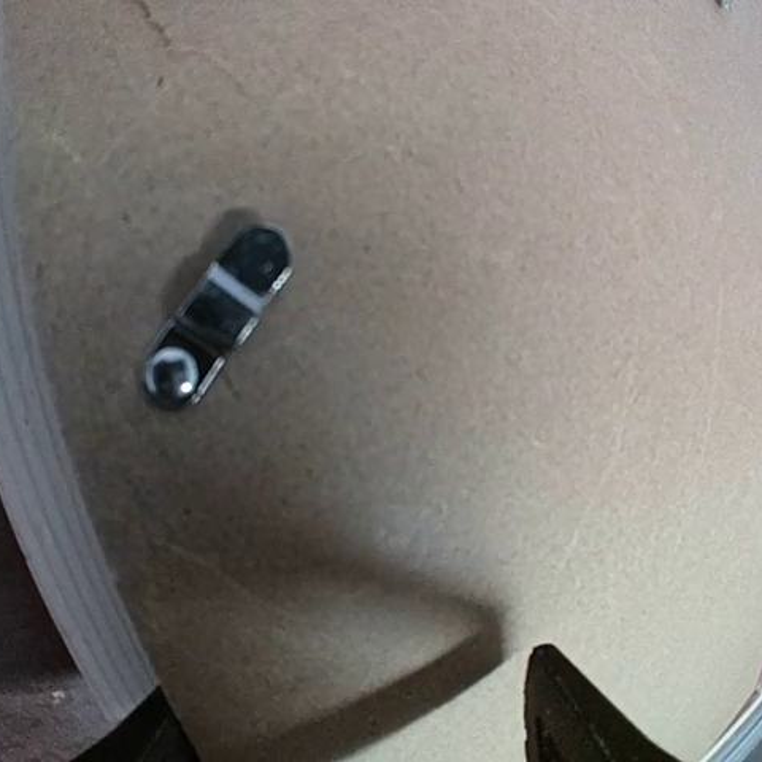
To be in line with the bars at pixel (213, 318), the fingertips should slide 2.0 cm to the left.
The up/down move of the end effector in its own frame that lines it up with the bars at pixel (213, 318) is 7.0 cm up.
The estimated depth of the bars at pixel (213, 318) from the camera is 6.2 cm.
